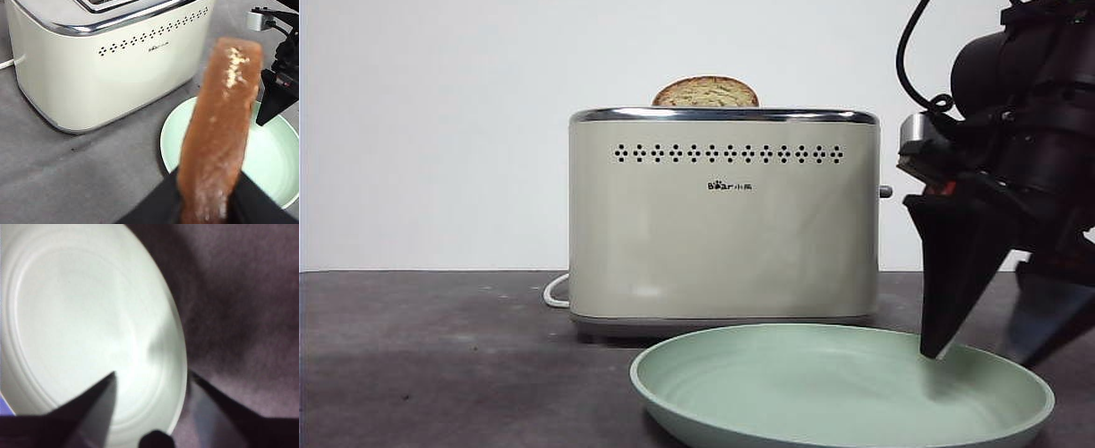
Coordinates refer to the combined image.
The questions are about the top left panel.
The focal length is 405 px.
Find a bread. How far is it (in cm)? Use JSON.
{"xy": [218, 133], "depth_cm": 10.3}
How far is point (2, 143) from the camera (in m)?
0.50
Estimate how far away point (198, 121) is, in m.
0.11
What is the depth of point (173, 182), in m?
0.11
